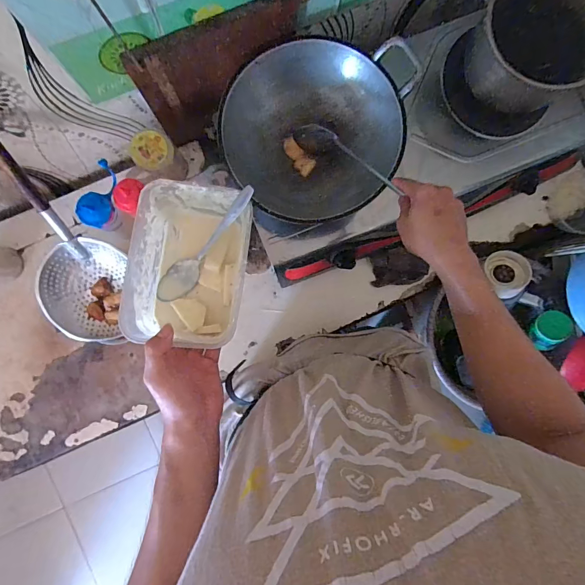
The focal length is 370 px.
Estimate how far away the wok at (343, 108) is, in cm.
65.0
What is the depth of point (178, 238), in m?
0.379
